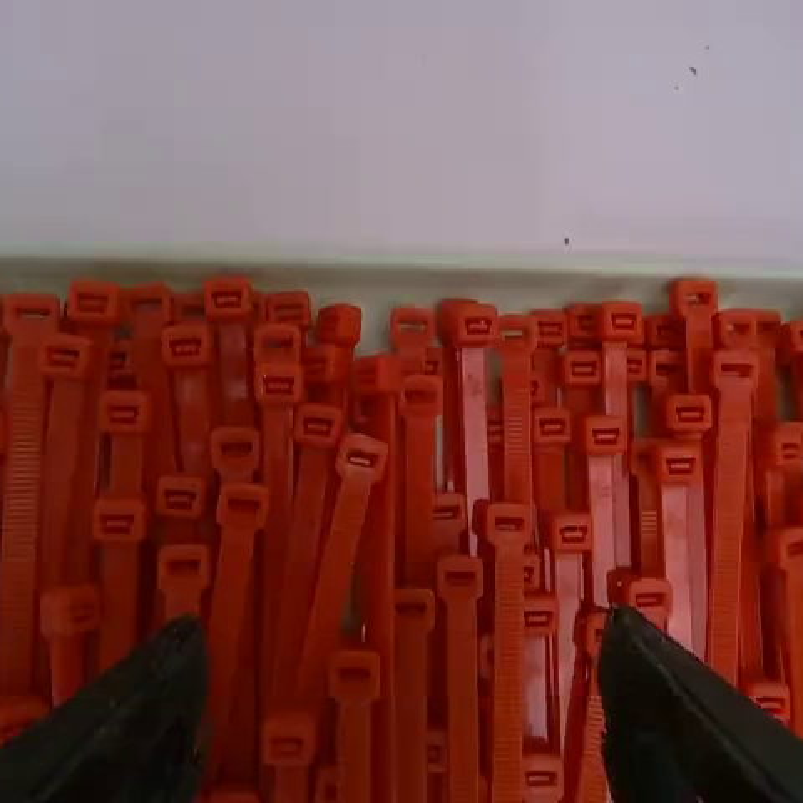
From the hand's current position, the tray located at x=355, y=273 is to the left.
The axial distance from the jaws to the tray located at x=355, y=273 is 68 millimetres.
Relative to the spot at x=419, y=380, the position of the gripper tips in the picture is lower.
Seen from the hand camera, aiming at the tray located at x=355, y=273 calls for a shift up.
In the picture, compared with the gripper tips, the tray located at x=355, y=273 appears higher.
